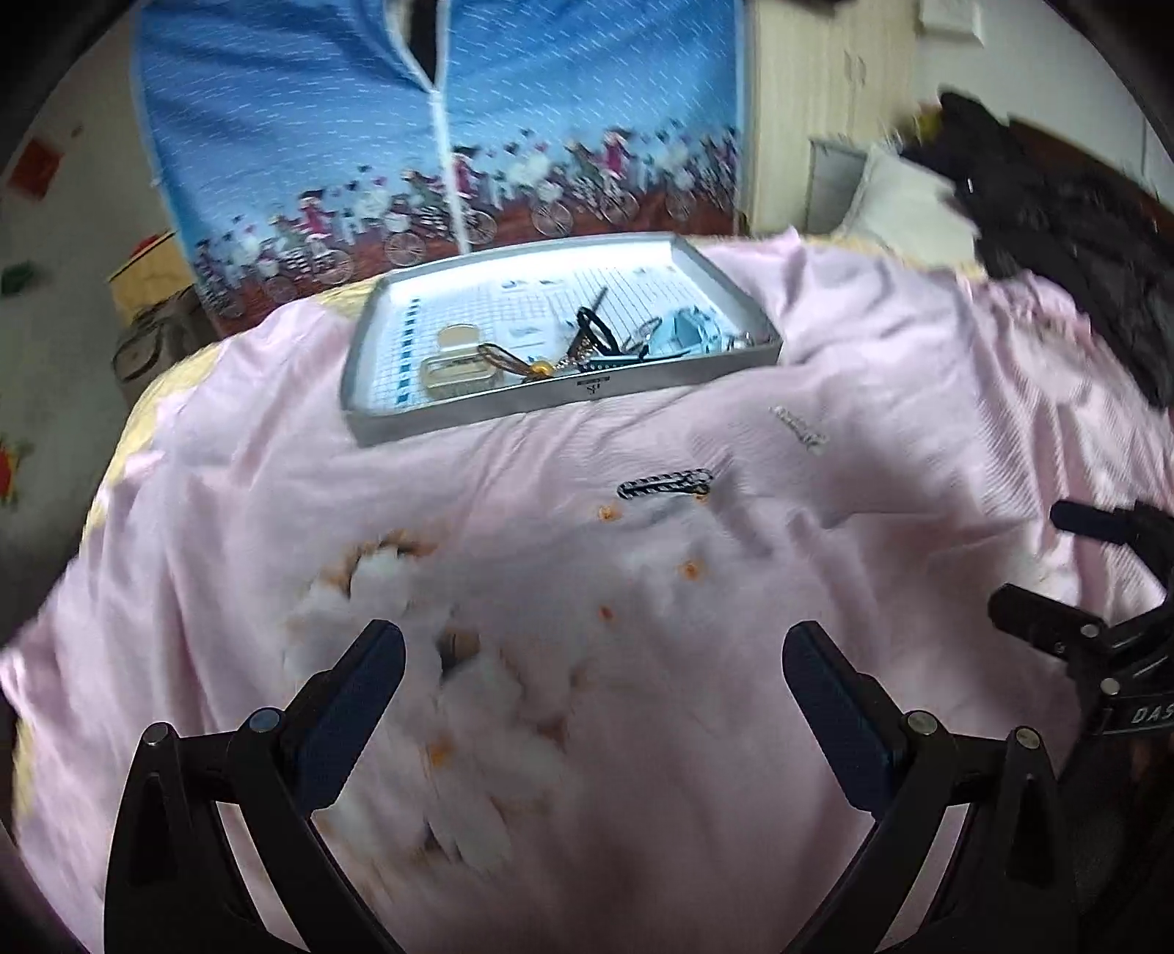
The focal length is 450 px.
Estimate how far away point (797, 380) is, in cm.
32.4
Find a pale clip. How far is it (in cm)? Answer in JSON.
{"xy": [800, 428], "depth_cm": 28.9}
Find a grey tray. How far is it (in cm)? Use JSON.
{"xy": [468, 414], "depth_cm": 30.6}
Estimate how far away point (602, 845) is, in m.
0.123
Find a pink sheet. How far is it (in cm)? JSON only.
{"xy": [587, 587], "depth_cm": 19.5}
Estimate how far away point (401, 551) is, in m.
0.231
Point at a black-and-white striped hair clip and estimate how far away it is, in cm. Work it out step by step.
Location: (664, 484)
Edges: (617, 486), (711, 482)
Size in the image = √((711 - 617)² + (486 - 482)²) = 94 px
Physical size ≈ 5.5 cm
Distance from the camera = focal length · physical size / size in the image = 450 · 5.5 / 94 = 26.3 cm
